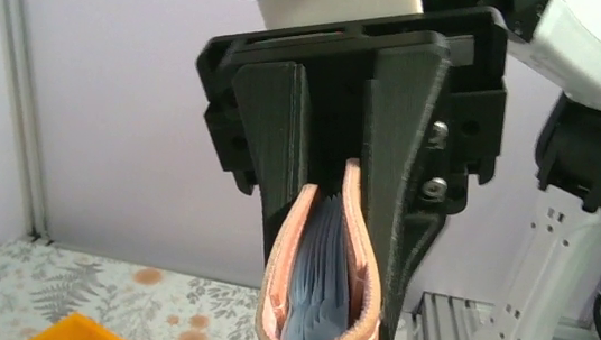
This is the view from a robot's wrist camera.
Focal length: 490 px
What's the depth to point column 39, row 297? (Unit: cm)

72.2 centimeters

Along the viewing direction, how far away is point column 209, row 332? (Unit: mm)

695 millimeters

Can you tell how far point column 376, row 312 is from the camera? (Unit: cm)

6.8 centimeters

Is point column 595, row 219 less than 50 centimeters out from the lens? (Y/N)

Y

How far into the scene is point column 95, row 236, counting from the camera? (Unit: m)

0.910 meters

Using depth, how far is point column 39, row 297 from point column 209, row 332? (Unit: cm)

26.3 centimeters

